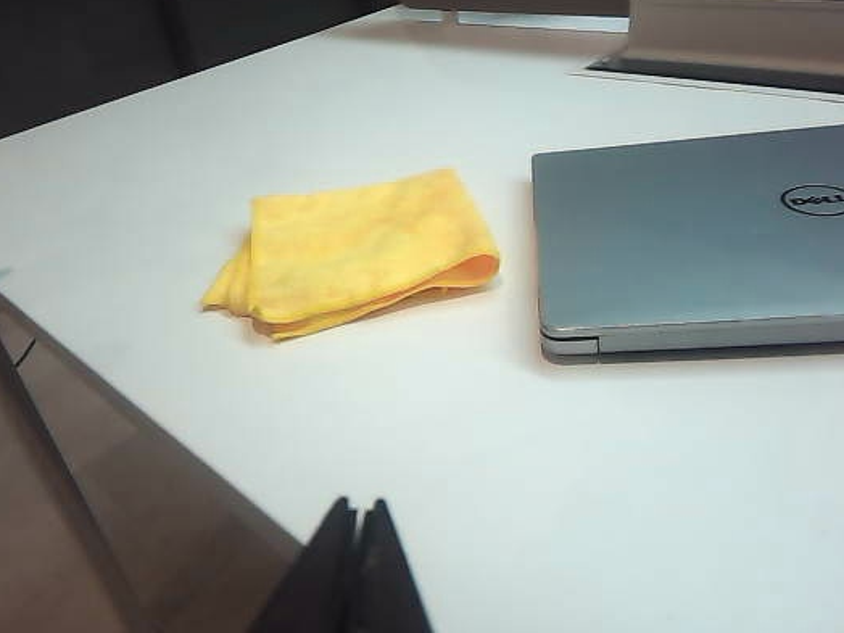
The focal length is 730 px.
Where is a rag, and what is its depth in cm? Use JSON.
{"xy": [359, 252], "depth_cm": 45.5}
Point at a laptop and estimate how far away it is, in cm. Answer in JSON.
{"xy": [728, 239], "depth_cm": 39.7}
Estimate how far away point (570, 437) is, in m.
0.313
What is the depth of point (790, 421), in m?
0.304
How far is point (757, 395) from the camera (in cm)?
31.9
